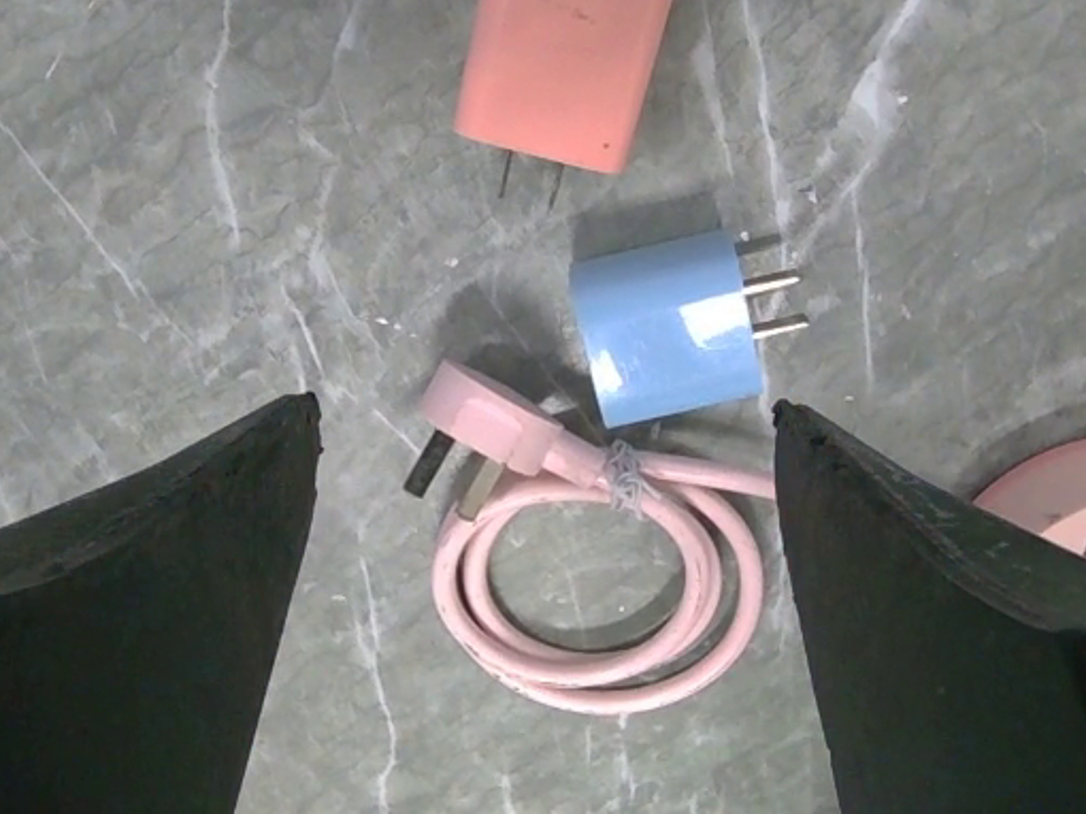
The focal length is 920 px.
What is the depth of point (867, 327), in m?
0.255
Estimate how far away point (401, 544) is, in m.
0.284
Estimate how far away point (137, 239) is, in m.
0.249
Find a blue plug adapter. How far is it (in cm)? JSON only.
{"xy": [667, 324], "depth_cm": 22.5}
